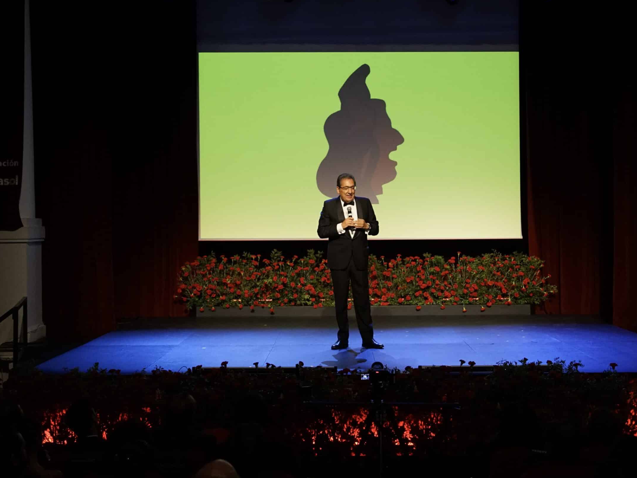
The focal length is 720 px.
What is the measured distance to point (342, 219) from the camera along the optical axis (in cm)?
702

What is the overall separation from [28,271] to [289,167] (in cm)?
364

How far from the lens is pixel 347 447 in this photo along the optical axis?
372 centimetres

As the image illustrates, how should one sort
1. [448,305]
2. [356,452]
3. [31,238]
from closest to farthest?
1. [356,452]
2. [31,238]
3. [448,305]

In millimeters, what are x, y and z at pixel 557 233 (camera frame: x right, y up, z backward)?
(3281, 81, -9776)

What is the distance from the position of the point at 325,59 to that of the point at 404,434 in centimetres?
714

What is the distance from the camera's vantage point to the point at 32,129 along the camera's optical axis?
8359 mm

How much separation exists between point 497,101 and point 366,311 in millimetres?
4310

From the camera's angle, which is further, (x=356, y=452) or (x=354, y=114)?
(x=354, y=114)

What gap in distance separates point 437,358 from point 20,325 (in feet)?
15.0

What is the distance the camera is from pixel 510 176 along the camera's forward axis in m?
9.84

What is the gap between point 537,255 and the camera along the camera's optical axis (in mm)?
9799

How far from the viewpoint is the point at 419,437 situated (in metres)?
3.72

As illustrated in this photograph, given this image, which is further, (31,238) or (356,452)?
(31,238)

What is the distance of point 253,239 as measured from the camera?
997cm

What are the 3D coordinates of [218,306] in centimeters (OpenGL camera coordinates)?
(-132, -90, -965)

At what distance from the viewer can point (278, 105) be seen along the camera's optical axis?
32.7ft

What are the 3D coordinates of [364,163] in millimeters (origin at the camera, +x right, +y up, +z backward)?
(637, 1040, -9958)

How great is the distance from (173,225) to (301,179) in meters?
1.85

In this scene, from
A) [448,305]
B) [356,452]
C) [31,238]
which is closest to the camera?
[356,452]

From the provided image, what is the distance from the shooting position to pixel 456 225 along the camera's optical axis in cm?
987

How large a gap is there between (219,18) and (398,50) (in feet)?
8.23
